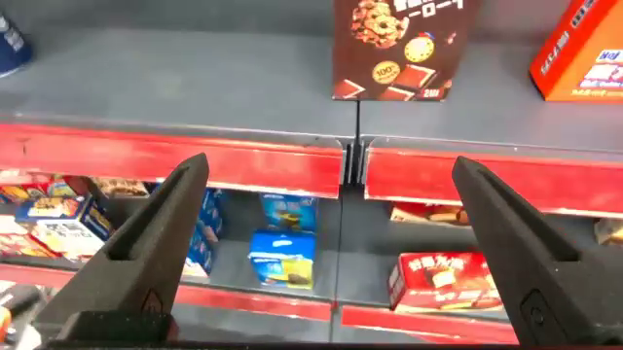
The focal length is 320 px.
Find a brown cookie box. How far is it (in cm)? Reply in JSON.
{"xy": [394, 49], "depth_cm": 21.8}
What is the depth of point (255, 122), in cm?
24.9
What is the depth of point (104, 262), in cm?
7.4
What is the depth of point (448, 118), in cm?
23.9
